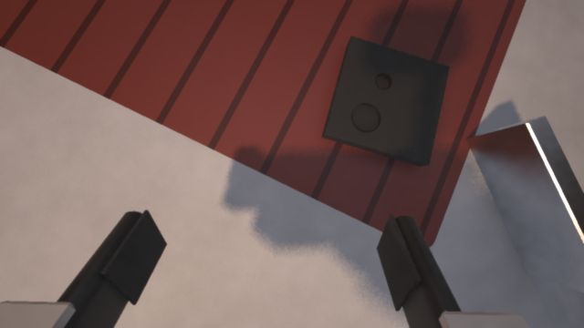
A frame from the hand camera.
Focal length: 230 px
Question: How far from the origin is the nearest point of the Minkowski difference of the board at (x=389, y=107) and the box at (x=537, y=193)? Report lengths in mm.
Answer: 28

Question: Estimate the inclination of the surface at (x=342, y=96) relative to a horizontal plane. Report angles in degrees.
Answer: 0

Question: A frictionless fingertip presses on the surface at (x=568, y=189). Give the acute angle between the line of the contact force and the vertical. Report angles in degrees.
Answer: 0

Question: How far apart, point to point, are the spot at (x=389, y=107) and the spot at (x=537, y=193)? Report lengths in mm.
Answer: 95

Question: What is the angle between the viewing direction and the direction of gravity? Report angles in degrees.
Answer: 7

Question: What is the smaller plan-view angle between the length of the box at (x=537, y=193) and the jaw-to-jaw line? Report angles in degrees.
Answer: 68

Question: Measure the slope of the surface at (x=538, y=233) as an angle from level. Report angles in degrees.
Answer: 90

